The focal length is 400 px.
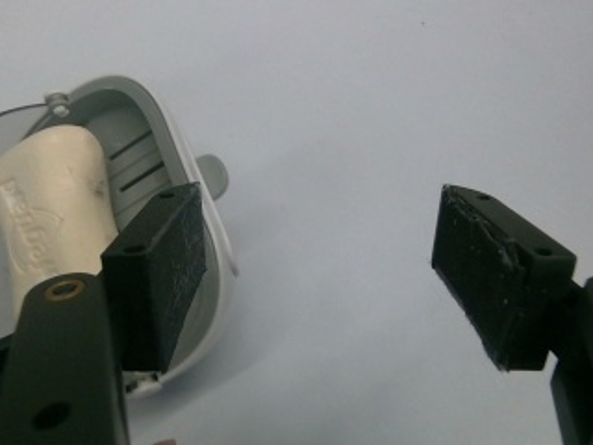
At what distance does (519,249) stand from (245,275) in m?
0.142

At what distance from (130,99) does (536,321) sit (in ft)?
0.550

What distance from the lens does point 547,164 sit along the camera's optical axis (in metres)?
0.251

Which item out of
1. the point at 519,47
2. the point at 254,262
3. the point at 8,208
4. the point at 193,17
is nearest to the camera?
the point at 8,208

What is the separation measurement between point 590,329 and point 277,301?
146 millimetres

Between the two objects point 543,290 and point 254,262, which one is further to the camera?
point 254,262

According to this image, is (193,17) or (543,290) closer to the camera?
(543,290)

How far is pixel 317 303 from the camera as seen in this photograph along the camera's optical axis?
0.655ft

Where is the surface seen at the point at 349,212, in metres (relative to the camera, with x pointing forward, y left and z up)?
(0.220, -0.029, 0.006)

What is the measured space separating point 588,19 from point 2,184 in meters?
0.396

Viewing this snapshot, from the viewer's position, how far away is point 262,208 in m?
0.214

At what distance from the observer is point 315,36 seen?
10.34 inches

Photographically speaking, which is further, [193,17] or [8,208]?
[193,17]

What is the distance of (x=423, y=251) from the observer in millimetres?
218

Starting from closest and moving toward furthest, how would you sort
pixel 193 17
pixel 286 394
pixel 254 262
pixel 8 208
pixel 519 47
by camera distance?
pixel 8 208 → pixel 286 394 → pixel 254 262 → pixel 193 17 → pixel 519 47

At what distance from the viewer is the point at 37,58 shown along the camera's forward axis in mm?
225

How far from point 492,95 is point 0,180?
0.909ft

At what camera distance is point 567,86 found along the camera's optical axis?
0.910 feet

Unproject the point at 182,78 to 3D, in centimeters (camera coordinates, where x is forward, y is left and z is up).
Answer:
(23.5, 6.7, 8.5)

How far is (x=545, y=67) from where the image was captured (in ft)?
0.921

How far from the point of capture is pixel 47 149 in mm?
155

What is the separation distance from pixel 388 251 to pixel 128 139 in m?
0.139

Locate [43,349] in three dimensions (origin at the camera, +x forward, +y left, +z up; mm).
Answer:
(58, 37, -19)
